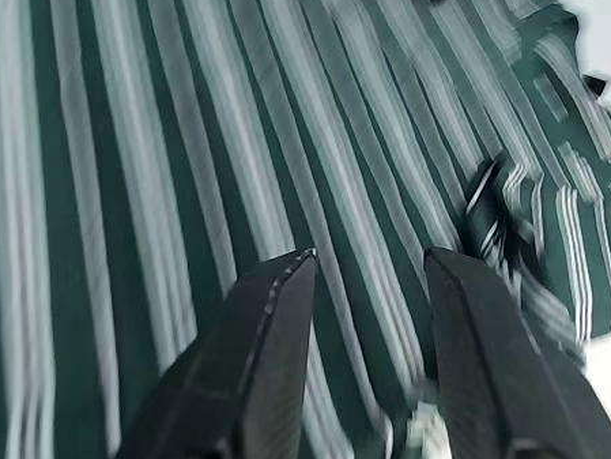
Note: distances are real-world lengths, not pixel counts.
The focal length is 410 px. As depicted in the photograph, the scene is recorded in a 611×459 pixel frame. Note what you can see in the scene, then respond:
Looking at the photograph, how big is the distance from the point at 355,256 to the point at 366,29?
14.8 centimetres

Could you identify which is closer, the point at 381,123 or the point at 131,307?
the point at 131,307

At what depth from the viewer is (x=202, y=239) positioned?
159 millimetres

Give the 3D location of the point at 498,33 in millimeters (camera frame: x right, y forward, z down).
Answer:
(131, 275, -133)

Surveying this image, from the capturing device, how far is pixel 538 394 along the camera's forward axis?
5.2 centimetres

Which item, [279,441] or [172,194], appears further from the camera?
[172,194]

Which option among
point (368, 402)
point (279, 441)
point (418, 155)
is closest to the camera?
point (279, 441)

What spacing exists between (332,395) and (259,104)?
0.130m

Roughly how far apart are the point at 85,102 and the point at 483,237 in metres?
0.177

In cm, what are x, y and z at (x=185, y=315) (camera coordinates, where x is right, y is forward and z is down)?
(-4.0, 14.6, 2.9)

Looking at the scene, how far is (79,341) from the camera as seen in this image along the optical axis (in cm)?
13.6

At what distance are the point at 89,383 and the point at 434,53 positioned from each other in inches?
9.49

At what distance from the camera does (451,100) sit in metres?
0.232

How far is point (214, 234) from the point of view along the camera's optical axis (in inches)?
6.33

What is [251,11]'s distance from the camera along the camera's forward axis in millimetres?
223

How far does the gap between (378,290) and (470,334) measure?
0.340 ft

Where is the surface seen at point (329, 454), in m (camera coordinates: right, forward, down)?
(0.008, 0.131, 0.073)

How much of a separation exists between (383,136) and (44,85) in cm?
14.1

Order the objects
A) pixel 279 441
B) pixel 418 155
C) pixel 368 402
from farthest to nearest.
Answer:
1. pixel 418 155
2. pixel 368 402
3. pixel 279 441

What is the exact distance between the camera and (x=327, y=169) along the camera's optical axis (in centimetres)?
18.7

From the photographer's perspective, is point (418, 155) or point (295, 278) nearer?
point (295, 278)

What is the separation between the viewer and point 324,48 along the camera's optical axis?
0.744 feet

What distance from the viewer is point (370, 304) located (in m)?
0.160
